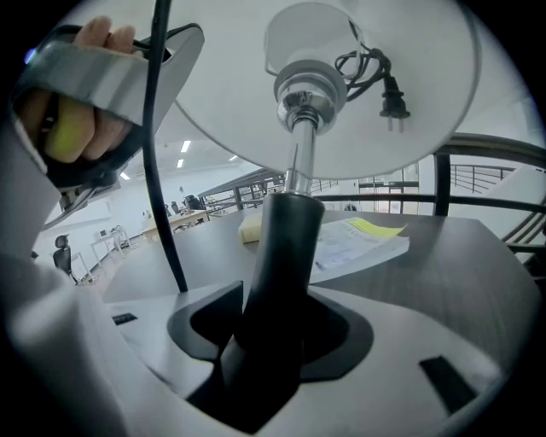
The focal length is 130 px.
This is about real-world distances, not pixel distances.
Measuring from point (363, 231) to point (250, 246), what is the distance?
28.7 centimetres

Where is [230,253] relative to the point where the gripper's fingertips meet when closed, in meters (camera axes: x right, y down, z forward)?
(-0.105, 0.040, 0.219)

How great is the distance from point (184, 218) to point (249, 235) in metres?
1.40

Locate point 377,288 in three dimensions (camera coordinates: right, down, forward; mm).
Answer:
(143, 96, 135)

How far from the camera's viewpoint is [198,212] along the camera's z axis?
4.902ft

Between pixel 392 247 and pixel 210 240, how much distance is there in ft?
1.71

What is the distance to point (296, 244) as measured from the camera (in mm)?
69

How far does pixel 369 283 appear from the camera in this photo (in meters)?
0.15

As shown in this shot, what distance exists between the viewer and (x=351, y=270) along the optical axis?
17.8cm

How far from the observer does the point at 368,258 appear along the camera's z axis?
0.581 feet

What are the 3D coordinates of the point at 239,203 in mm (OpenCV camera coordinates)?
(-329, -146, 1219)

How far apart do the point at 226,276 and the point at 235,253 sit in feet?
0.30

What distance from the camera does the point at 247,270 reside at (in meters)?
0.25

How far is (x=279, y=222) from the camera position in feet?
0.23

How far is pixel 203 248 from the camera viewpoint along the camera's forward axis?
385 mm

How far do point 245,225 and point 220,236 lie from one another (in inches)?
6.18

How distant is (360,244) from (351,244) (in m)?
0.02

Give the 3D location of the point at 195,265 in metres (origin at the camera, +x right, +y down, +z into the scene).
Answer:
(-0.200, 0.122, 0.293)

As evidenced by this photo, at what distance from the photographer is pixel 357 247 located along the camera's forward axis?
0.677 ft
